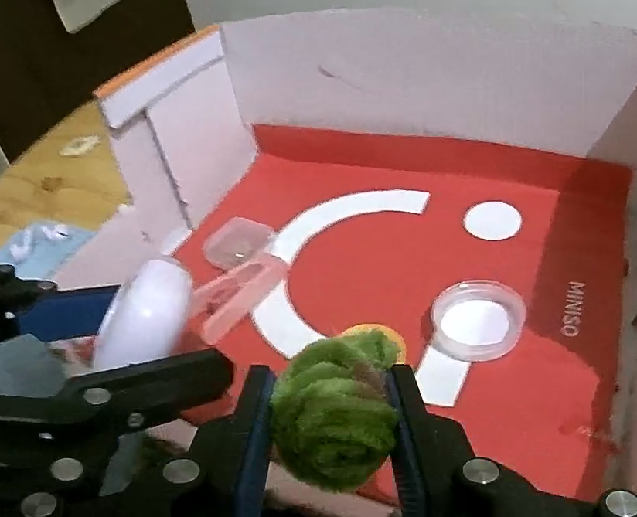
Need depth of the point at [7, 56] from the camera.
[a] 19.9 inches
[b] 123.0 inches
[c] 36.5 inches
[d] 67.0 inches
c
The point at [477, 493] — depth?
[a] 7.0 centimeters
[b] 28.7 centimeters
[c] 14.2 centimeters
a
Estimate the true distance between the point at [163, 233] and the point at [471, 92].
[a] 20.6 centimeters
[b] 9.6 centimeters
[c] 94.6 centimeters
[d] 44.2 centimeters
a
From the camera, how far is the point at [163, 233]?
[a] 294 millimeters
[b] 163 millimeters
a
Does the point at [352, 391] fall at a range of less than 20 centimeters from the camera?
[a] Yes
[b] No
a
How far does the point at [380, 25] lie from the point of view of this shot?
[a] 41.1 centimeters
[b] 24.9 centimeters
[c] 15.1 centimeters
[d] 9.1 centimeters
b
